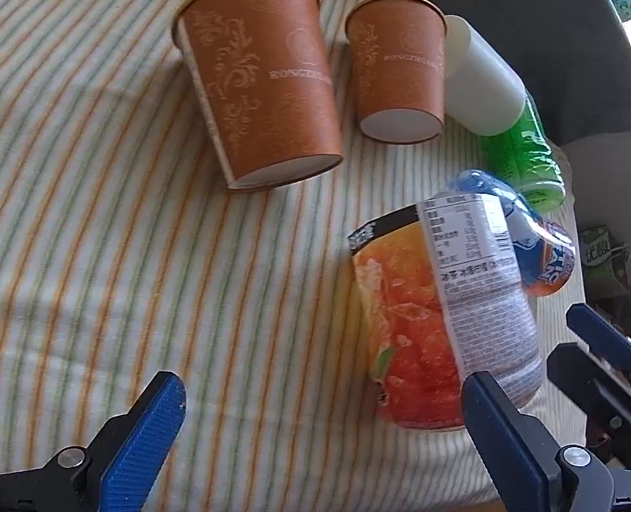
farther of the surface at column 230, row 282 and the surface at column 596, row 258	the surface at column 596, row 258
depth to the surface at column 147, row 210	6.1 inches
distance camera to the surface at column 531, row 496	2.4 inches
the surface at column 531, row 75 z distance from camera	17.0 inches
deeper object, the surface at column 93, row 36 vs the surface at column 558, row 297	the surface at column 558, row 297
